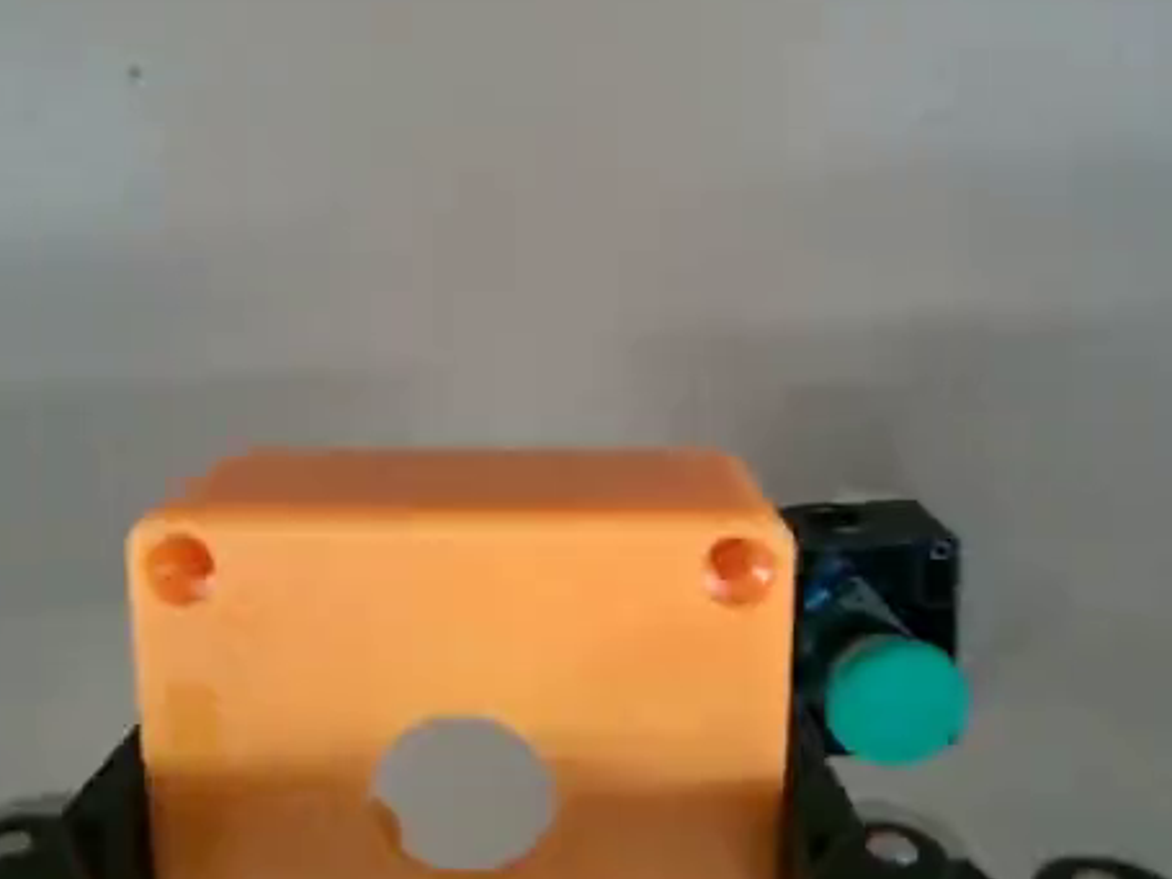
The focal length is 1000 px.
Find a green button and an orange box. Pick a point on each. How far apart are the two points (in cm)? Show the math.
Green button: pixel (900, 697), depth: about 27.2 cm
Orange box: pixel (333, 599), depth: about 11.4 cm
Difference across the image: about 13.6 cm
Depth difference = 27.2 - 11.4 = 15.8 cm
Straight-line distance = sqrt(difference across the image^2 + depth difference^2) = sqrt(13.6^2 + 15.8^2) = 20.8 cm
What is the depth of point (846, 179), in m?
0.322
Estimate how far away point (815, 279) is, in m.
0.329
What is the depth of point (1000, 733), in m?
0.364
